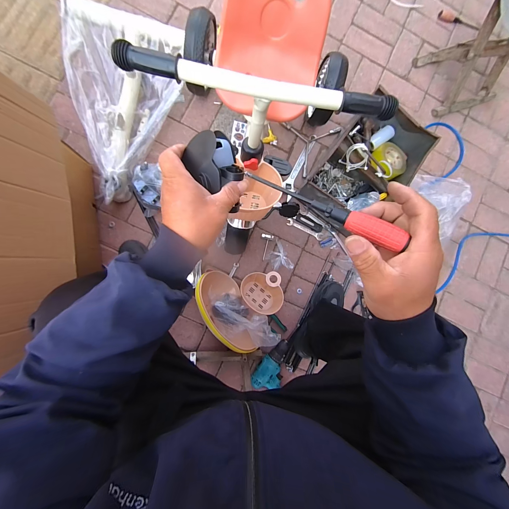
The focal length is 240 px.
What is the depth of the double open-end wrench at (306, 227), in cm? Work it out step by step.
Edge pixels: (286, 222), (322, 239)
Actual span parallel to the image plane ≈ 14.8 cm
Span in the image = √((322 − 286)² + (239 − 222)²) = 40 px
Distance from the camera = focal length × actual span ÷ span in the image = 240 × 14.8 ÷ 40 = 88.8 cm
